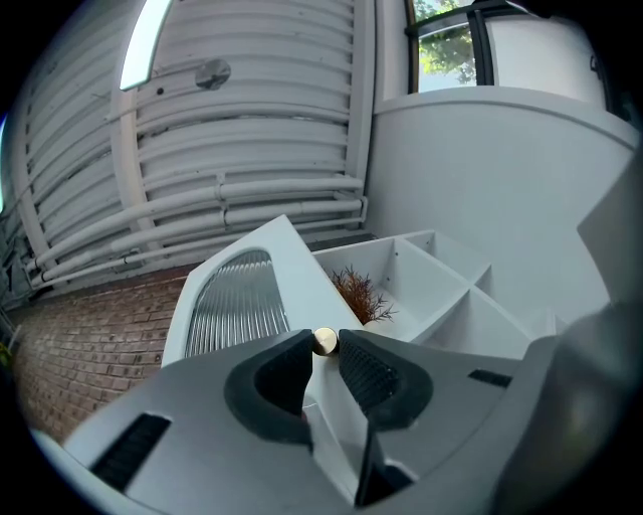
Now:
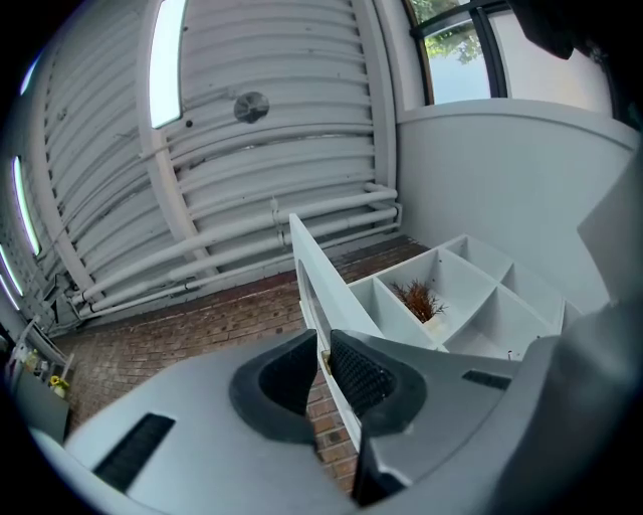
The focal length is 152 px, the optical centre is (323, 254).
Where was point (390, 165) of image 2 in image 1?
[361, 155]
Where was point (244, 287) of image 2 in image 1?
[182, 268]
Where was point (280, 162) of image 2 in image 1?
[242, 138]
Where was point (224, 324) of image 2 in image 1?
[149, 304]
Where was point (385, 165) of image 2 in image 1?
[355, 155]
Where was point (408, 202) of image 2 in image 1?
[375, 196]
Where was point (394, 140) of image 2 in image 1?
[368, 130]
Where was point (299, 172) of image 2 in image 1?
[261, 151]
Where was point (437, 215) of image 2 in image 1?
[405, 212]
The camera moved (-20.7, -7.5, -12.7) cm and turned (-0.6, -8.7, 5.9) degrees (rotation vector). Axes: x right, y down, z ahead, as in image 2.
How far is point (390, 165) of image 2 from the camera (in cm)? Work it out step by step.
In image 1: (361, 155)
Lens distortion: too large to triangulate
Depth by eye: about 120.9 cm
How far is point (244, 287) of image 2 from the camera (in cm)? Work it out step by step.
In image 1: (182, 268)
Lens distortion: too large to triangulate
Depth by eye: about 107.9 cm
